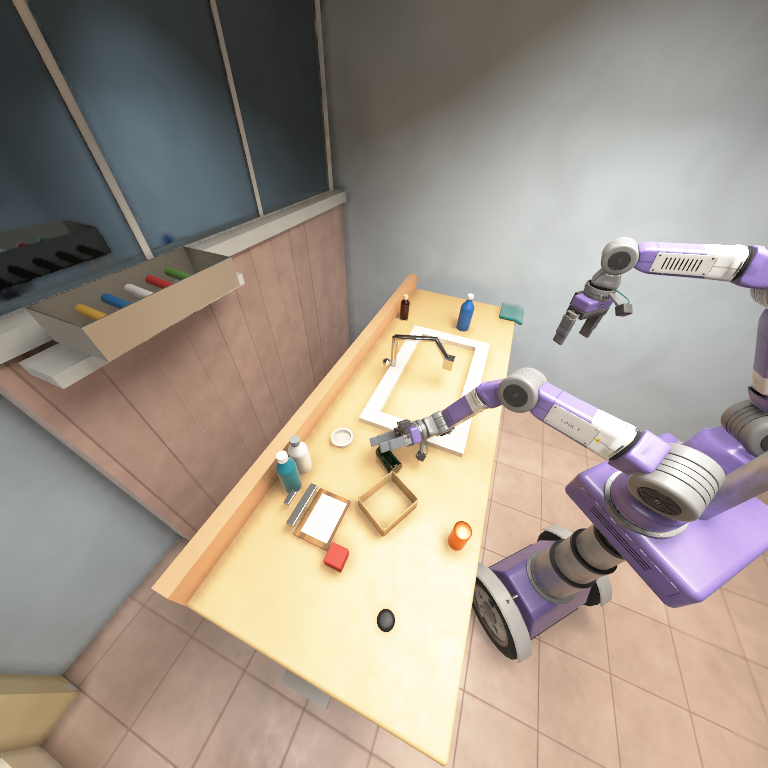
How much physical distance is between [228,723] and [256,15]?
2773mm

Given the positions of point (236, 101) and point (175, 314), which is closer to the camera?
point (175, 314)

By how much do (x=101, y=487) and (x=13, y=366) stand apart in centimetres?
64.2

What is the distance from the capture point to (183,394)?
1248 millimetres

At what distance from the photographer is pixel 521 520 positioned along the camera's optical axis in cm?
177.2

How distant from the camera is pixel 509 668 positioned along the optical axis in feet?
4.281

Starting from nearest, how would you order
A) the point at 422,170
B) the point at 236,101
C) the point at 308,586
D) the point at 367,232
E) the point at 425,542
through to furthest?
1. the point at 308,586
2. the point at 425,542
3. the point at 236,101
4. the point at 422,170
5. the point at 367,232

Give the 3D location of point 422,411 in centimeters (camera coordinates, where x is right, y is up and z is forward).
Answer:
(15.5, -11.1, 118.0)

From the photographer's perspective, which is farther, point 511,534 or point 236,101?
point 511,534

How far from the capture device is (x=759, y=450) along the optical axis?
659mm

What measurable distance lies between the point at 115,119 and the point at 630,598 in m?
2.847

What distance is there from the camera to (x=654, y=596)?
4.982ft

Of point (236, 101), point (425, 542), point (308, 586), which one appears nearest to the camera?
point (308, 586)

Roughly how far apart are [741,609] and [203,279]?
9.252 feet

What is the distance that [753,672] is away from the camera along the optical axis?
1.324 metres

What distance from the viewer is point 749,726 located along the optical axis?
120.7cm

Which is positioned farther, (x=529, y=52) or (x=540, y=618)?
(x=529, y=52)

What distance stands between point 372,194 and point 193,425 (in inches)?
66.27

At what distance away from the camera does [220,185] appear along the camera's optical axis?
1191 mm

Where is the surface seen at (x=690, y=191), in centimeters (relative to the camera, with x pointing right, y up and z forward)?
(139.8, 87.8, 133.4)

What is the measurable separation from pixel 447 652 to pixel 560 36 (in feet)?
7.150

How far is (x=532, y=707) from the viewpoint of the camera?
4.011 feet

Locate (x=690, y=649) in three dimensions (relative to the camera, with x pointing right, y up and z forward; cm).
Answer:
(143.9, -124.6, 137.3)
